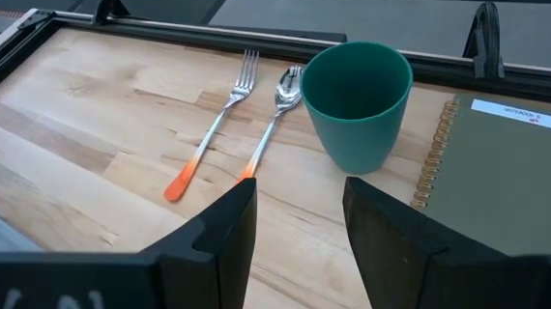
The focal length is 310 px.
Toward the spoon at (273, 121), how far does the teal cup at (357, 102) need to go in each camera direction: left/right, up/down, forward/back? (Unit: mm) left by 75 mm, down by 12 mm, forward by 70 mm
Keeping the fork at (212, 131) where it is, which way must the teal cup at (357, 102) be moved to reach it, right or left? left
